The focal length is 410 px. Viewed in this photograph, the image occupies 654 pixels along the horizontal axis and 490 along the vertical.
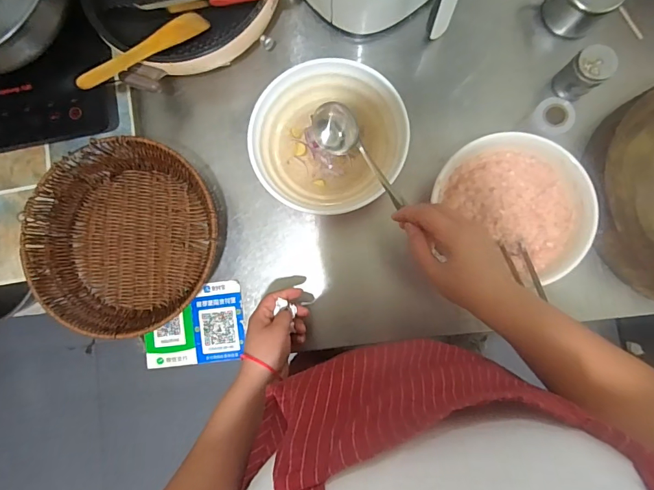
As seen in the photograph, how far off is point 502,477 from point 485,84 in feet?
1.859

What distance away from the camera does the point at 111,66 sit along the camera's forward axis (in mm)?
544

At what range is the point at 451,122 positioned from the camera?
61.8 cm

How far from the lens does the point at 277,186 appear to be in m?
0.560

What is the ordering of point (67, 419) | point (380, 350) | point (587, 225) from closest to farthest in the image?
point (380, 350), point (587, 225), point (67, 419)

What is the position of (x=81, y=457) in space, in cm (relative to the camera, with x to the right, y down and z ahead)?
(-85.9, 74.4, 138.9)

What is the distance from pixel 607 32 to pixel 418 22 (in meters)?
0.264

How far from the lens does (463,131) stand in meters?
0.630

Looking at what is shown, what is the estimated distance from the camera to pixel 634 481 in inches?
8.77

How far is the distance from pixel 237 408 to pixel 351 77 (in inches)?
17.13

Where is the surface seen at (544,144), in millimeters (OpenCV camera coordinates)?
(274, -128, 546)

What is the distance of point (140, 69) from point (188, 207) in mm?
208

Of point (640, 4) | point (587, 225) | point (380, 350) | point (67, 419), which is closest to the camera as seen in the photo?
point (380, 350)

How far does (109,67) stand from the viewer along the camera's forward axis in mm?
543

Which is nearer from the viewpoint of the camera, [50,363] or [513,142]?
[513,142]

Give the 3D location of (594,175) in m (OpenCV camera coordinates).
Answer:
(0.342, -0.089, 0.559)

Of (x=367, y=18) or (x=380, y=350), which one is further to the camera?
(x=367, y=18)

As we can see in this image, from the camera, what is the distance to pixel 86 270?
632 millimetres

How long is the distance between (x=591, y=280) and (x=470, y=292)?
0.309 meters

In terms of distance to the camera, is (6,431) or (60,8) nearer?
(60,8)

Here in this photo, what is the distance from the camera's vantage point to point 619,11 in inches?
24.12

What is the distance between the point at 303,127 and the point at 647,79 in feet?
1.644

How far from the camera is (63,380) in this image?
55.24 inches
